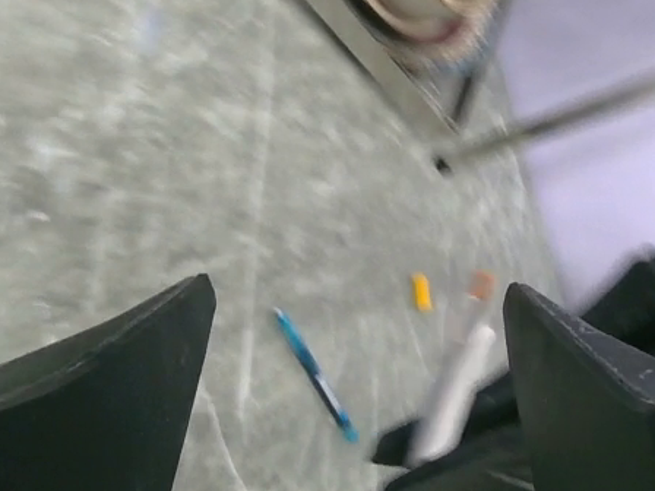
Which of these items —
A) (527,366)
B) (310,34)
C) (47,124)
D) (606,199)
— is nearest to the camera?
(527,366)

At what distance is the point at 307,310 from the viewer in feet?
1.442

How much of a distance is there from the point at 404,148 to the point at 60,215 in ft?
1.070

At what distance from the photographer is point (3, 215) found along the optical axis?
31.5 cm

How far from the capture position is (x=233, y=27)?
1.443 feet

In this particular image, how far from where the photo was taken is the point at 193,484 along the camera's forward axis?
1.172 feet

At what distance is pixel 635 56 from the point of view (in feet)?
2.151

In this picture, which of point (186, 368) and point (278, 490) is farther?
point (278, 490)

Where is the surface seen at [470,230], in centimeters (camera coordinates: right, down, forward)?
(15.5, -1.7, 61.0)

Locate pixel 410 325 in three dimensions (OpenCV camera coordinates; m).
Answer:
(0.075, 0.072, 0.516)

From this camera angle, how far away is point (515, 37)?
2.485 ft

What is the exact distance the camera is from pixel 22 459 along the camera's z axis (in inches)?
3.02

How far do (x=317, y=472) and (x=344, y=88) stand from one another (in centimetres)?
32.1

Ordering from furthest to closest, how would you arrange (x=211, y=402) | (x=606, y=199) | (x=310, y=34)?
(x=606, y=199)
(x=310, y=34)
(x=211, y=402)

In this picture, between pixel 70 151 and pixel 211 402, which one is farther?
pixel 211 402

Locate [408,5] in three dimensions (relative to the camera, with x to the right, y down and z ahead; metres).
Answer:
(0.070, -0.207, 0.479)

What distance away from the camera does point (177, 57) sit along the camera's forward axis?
40.2cm

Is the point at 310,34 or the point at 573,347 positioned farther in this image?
the point at 310,34

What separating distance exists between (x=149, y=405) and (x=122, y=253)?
25.6cm

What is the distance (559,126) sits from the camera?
494mm

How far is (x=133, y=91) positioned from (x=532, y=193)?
1.733 ft

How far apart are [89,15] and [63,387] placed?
343 mm

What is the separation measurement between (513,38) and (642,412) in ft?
2.586
